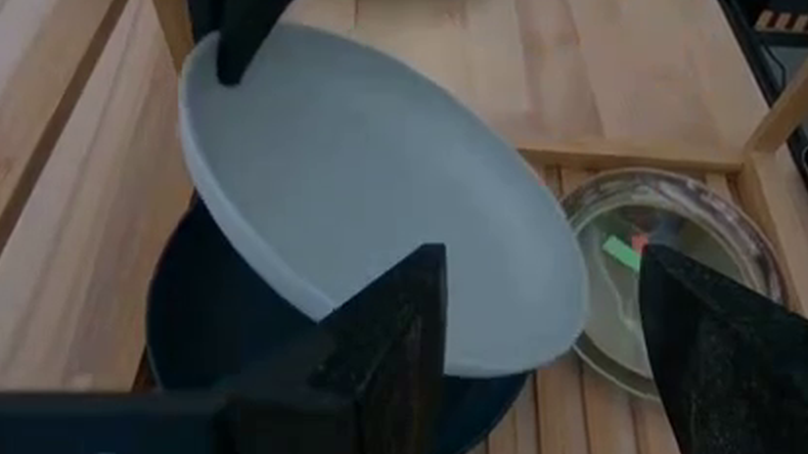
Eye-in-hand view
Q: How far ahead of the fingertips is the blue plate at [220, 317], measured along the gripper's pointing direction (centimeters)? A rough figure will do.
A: 18 cm
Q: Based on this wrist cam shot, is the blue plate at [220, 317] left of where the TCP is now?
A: Yes
